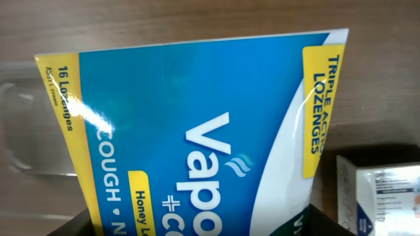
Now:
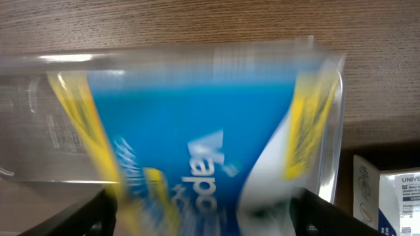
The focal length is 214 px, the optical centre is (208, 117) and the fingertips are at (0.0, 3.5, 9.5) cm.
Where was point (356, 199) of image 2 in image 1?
[339, 196]
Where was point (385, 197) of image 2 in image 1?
[362, 191]
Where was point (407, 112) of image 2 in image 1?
[381, 118]
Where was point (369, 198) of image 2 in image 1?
[349, 193]
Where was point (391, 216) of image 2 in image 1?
[367, 208]
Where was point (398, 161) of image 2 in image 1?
[373, 159]
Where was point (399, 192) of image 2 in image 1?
[373, 186]
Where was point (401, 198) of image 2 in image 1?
[375, 191]
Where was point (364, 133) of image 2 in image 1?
[345, 136]
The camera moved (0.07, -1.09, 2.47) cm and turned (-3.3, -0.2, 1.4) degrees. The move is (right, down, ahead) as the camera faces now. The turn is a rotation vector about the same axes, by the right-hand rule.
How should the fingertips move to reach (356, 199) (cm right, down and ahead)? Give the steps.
Same point in image 1: (339, 196)
Lens distortion: small
Without the rotation = (339, 196) rotated by (3.3, 0.2, -1.4) degrees = (339, 179)
Disparity in y = 179 - 199 = -20 px
Pixels from centre = 179 - 117 = 62 px
Depth = (focal length * move down - pixels from centre * move ahead) / disparity = (214 * (-1.09) - 62 * 2.47) / (-20) = (-233.26 - 153.14) / (-20) = -386.4 / (-20) = 19.3 cm
Right of the camera ~ 13.6 cm
Down from the camera ~ 7.6 cm
From the fingertips = (right, down, depth) - fingertips = (13.6, 7.6, 19.3) - (0.0, 3.5, 9.5) = (13.6, 4.1, 9.8) cm
Between the fingers? no
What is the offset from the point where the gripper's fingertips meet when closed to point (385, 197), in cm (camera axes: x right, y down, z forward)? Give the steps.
Same point in image 1: (362, 191)
Lens distortion: small
Without the rotation = (362, 191) rotated by (3.3, 0.2, -1.4) degrees = (362, 174)
Disparity in x = 362 - 385 = -23 px
Pixels from centre = 362 - 208 = 154 px
Depth = (focal length * move right - pixels from centre * move ahead) / disparity = (214 * 0.07 - 154 * 2.47) / (-23) = (14.98 - 380.38) / (-23) = -365.4 / (-23) = 15.9 cm
Right of the camera ~ 13.4 cm
Down from the camera ~ 6.1 cm
From the fingertips = (right, down, depth) - fingertips = (13.4, 6.1, 15.9) - (0.0, 3.5, 9.5) = (13.4, 2.6, 6.4) cm
Between the fingers? no
